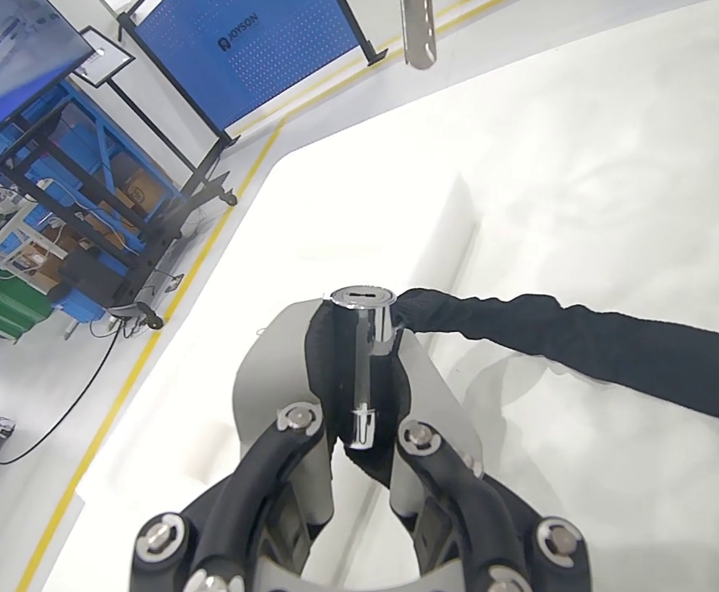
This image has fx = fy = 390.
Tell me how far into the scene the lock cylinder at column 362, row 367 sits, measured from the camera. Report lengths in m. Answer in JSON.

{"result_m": 0.106}

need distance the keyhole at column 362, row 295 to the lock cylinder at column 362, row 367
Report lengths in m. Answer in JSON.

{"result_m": 0.020}

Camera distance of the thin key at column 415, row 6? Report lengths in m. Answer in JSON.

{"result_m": 0.095}

